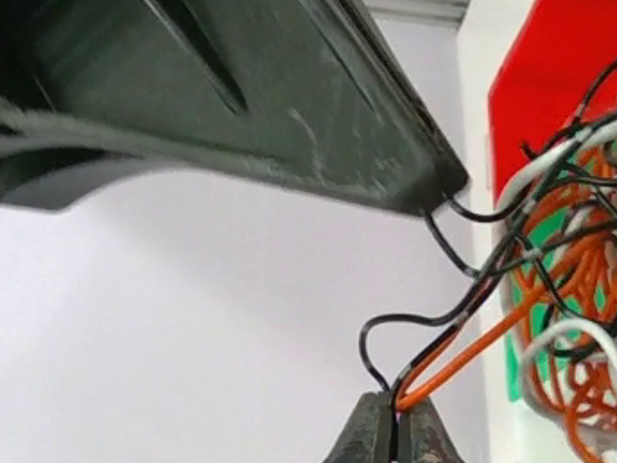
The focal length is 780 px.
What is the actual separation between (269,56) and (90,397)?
0.713 metres

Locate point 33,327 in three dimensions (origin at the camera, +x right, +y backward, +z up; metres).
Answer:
(-0.274, -0.813, -0.099)

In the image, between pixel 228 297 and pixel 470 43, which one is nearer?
pixel 228 297

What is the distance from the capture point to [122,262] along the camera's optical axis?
33.56 inches

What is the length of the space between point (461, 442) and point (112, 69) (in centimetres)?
70.3

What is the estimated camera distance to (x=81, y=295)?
32.74 inches

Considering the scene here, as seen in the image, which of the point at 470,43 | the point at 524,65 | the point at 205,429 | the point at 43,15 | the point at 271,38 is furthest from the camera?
the point at 470,43

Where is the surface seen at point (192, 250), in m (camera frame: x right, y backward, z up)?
(-0.122, -0.866, -0.022)

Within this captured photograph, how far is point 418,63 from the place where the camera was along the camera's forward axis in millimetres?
1016

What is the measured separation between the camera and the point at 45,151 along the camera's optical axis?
0.638 ft

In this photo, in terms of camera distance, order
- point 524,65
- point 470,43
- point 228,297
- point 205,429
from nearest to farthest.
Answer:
1. point 524,65
2. point 205,429
3. point 228,297
4. point 470,43

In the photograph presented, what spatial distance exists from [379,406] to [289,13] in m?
0.065

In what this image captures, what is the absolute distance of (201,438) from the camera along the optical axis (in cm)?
76.9

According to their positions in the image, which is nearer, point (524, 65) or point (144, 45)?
point (144, 45)

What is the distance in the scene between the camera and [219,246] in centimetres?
87.1

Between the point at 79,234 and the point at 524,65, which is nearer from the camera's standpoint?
the point at 524,65

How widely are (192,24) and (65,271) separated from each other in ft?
2.466

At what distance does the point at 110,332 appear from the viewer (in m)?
0.815

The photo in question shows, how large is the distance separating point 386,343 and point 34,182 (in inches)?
26.15

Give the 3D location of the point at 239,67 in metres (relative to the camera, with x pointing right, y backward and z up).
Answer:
(-0.010, -0.129, 0.026)

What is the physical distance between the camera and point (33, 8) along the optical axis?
15.0cm

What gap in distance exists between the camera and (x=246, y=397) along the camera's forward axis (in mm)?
792
